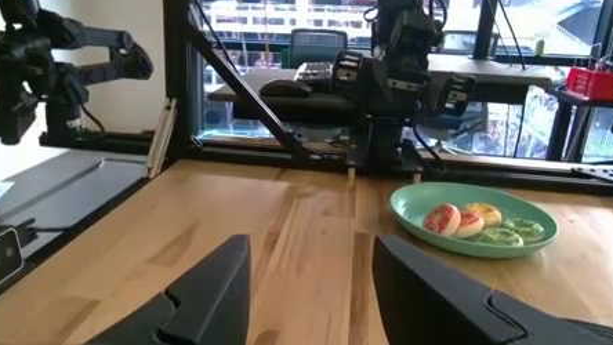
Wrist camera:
The point at column 73, row 144 and the point at column 608, row 291: which one is nearer to the camera?
Options: the point at column 608, row 291 | the point at column 73, row 144
Answer: the point at column 608, row 291
Measure the straight-line distance from the point at column 405, row 195 to the point at column 592, row 87.
Options: 2.083 m | 1.033 m
Answer: 2.083 m
Work out how far the point at column 134, row 206 is from the camera's viewpoint.
Options: 0.407 m | 0.598 m
Answer: 0.598 m
Which is farther from the spot the photo was taken from, the point at column 405, row 195 or the point at column 592, row 87?
Options: the point at column 405, row 195 | the point at column 592, row 87
Answer: the point at column 592, row 87
The point at column 261, row 137 vs the point at column 406, row 233, which is nearer the lens?
Options: the point at column 406, row 233 | the point at column 261, row 137
Answer: the point at column 406, row 233
How far is the point at column 608, row 291 from the point at column 73, row 144?
Options: 0.846 m | 1.814 m
Answer: 0.846 m
